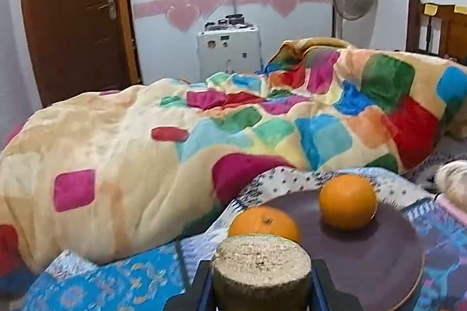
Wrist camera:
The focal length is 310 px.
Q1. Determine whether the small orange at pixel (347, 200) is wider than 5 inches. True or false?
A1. False.

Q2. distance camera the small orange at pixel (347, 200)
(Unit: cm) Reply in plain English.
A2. The depth of the small orange at pixel (347, 200) is 31.1 centimeters.

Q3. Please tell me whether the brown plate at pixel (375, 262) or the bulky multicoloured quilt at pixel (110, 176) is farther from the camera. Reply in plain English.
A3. Between the brown plate at pixel (375, 262) and the bulky multicoloured quilt at pixel (110, 176), the more distant from the lens is the bulky multicoloured quilt.

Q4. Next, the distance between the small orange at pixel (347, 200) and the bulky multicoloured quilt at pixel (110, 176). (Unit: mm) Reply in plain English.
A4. Measured point to point, the small orange at pixel (347, 200) and the bulky multicoloured quilt at pixel (110, 176) are 419 millimeters apart.

